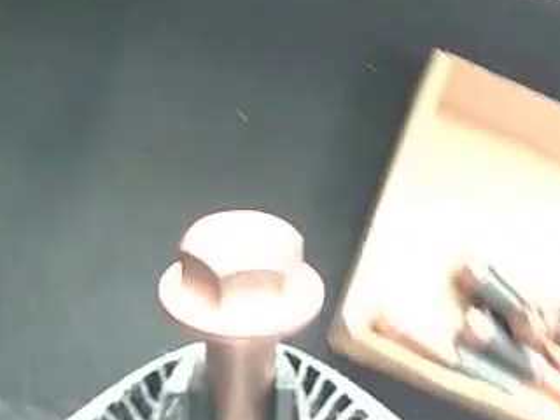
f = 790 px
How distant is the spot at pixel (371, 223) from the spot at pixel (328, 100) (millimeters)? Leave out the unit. 74
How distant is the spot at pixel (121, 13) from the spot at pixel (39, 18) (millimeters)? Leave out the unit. 42
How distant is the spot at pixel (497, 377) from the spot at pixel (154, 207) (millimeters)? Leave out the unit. 188
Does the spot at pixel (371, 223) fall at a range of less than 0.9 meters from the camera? Yes
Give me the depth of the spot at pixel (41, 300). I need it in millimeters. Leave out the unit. 366
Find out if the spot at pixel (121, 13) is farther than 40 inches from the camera No
